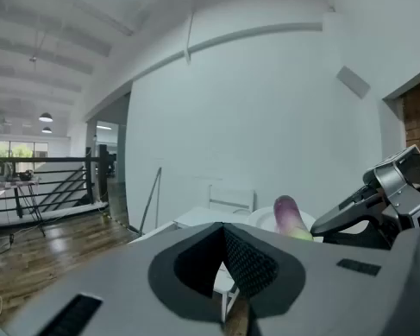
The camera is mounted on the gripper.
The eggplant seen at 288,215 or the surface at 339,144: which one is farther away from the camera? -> surface at 339,144
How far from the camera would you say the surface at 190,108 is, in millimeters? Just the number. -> 1065
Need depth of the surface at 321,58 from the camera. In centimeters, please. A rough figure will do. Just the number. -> 55
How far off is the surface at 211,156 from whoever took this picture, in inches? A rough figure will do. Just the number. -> 39
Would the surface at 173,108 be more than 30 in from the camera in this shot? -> Yes.
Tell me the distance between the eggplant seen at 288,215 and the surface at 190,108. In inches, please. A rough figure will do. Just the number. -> 44
